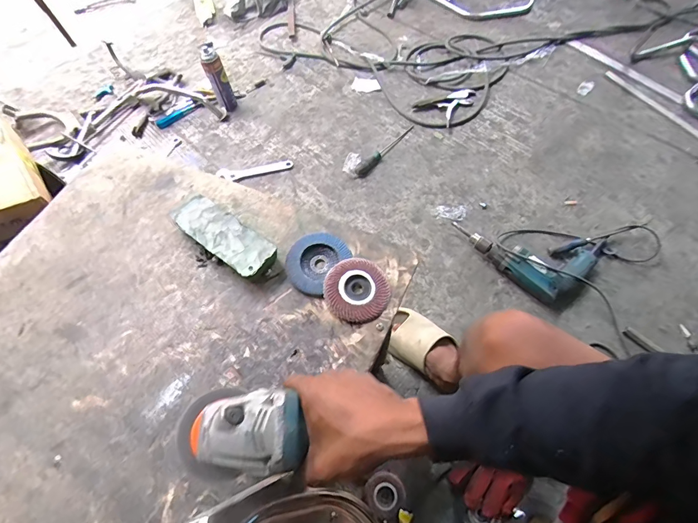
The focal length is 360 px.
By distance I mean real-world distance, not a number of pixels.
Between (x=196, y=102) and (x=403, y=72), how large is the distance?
0.808 m

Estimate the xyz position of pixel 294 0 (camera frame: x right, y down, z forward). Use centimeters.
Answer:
(-27.4, -131.6, 181.1)

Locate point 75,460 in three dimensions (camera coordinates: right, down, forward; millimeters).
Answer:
(-328, 240, 432)

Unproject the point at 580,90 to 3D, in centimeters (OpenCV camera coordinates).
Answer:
(88.6, -65.3, 137.5)

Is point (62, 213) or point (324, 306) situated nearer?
point (324, 306)

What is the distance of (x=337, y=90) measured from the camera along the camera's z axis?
138.7 centimetres

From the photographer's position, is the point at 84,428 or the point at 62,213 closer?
the point at 84,428

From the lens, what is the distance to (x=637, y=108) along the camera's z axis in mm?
1345

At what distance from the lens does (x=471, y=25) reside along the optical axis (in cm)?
164.0

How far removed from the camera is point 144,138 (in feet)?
4.413

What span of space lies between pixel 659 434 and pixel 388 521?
0.661 meters

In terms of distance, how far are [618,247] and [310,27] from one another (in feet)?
5.135

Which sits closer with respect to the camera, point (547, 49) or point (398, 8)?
point (547, 49)

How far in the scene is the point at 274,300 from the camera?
20.14 inches

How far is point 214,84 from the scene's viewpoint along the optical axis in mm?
1296

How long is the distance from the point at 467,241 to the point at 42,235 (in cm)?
94.6

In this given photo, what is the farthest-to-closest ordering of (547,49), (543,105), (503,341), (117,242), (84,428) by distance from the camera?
1. (547,49)
2. (543,105)
3. (117,242)
4. (84,428)
5. (503,341)

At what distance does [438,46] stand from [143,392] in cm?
164.3

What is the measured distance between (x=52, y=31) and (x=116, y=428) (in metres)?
2.101

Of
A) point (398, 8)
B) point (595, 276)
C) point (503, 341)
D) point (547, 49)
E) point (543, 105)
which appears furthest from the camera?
point (398, 8)

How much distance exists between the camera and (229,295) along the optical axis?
1.691ft

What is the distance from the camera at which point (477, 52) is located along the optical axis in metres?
1.496

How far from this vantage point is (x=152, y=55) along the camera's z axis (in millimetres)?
1666
